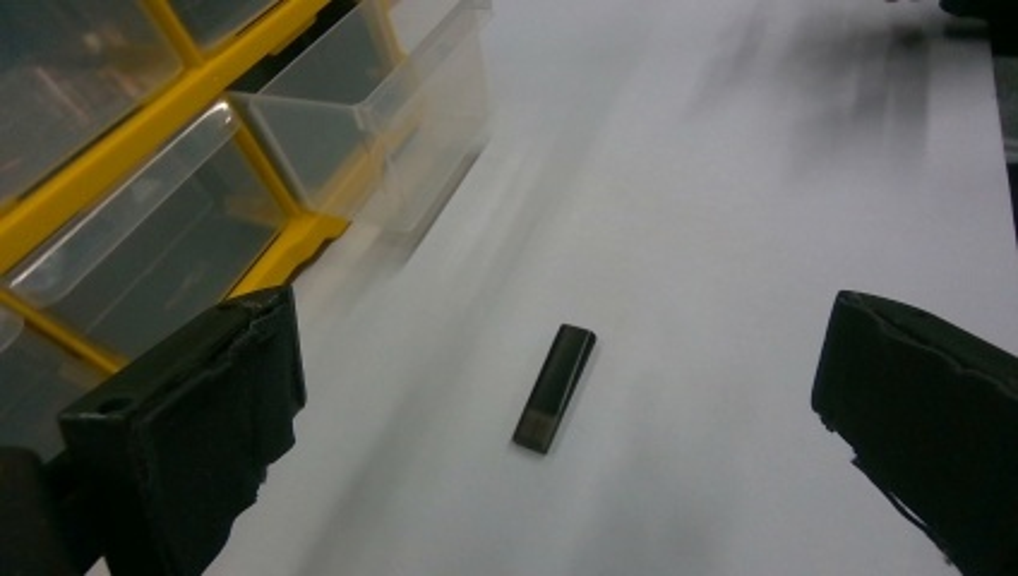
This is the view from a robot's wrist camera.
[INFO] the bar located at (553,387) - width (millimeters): 18
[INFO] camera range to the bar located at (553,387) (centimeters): 23.2
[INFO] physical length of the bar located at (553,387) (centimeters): 6.1
